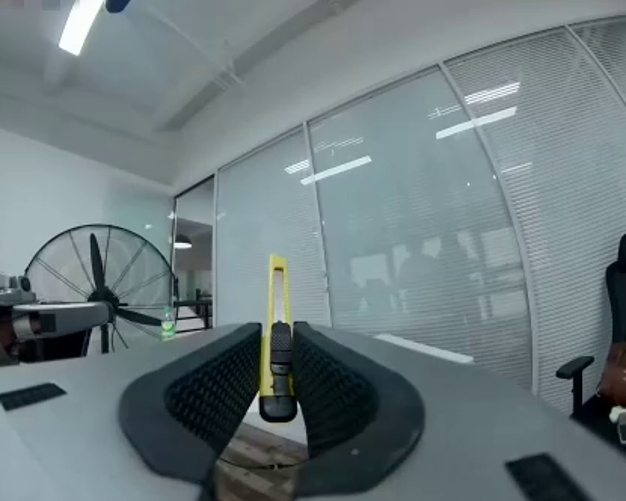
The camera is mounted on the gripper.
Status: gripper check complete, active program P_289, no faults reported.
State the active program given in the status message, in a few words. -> P_289
farther from camera: point 156,373 than point 316,267? -> No
Does the gap between the lens and point 365,153 exceed 600 mm? -> Yes
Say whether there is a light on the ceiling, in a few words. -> Yes, there is.
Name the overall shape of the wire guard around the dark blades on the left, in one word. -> Round
Is the separation between the yellow utility knife @ 278,337 and the camera under 70 mm? -> No
What is the distance between the camera and point 270,205? Reply in plain English. -> The depth is 1710 mm.
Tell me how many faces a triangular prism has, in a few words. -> Five faces
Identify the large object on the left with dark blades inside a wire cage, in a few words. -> A large fan
